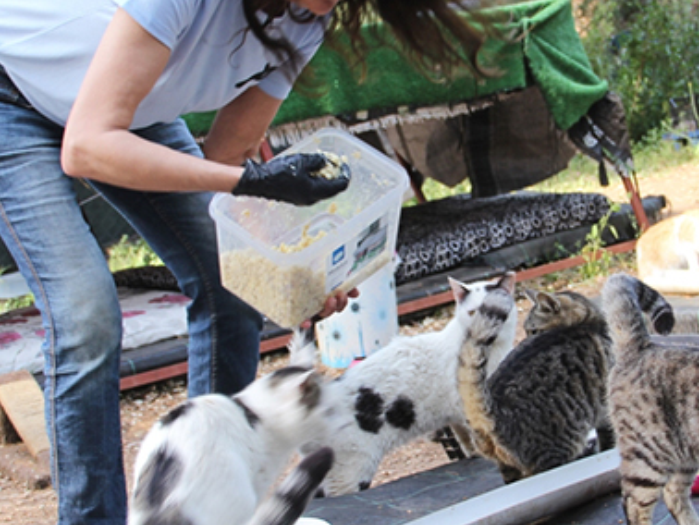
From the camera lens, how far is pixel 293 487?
97.5 inches

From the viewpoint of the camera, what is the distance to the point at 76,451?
2655 millimetres

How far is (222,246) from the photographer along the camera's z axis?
283 cm

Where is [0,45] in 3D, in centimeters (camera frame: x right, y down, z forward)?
(-75, -47, 260)

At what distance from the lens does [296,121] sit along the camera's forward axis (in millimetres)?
6611

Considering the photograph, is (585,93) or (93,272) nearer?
(93,272)

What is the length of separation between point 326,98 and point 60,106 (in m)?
4.13

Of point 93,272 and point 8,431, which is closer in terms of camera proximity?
point 93,272

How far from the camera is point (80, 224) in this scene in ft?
8.74

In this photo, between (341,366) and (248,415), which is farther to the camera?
(341,366)

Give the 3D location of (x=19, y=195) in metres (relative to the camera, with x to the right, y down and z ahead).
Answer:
(-0.72, -0.15, 2.64)

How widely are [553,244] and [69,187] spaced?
5.52 meters

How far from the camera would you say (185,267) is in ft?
9.65

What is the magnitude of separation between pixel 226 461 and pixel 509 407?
40.1 inches

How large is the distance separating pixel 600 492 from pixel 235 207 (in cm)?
131

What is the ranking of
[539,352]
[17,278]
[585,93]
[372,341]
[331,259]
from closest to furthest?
[331,259]
[539,352]
[372,341]
[585,93]
[17,278]

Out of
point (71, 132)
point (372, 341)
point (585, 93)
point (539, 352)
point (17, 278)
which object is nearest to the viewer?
point (71, 132)

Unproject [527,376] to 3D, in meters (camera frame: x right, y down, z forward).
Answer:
(0.55, 0.35, 3.52)

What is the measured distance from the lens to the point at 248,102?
2.99 meters

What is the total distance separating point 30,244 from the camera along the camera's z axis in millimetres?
2635

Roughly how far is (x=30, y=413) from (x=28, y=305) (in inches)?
91.7

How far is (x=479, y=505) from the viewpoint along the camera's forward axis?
9.91 ft

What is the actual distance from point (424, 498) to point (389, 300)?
1784mm
